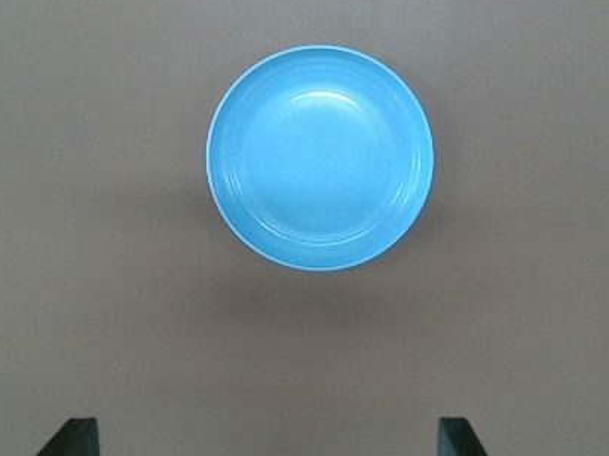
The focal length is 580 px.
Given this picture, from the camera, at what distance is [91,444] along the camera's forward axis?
0.493 ft

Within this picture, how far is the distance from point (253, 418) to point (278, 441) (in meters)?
0.04

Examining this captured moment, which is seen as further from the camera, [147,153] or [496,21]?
[147,153]

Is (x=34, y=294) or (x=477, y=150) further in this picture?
(x=34, y=294)

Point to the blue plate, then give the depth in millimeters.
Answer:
(320, 158), 515 millimeters

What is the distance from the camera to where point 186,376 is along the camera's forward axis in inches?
22.75

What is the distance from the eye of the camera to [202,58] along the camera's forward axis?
0.50 m

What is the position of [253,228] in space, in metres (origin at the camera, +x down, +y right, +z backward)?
(0.000, -0.046, -0.522)

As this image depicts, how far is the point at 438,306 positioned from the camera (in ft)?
1.81

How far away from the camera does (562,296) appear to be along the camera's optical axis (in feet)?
1.80

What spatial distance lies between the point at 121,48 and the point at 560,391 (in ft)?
1.74

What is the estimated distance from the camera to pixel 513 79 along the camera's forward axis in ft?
1.64

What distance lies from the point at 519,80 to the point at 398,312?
23.9 cm

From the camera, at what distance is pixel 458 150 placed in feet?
1.69

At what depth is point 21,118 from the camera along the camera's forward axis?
0.52 meters

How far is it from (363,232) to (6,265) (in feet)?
1.13

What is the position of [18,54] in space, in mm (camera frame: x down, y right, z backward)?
(-155, -254, -505)

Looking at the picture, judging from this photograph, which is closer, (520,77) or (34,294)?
(520,77)
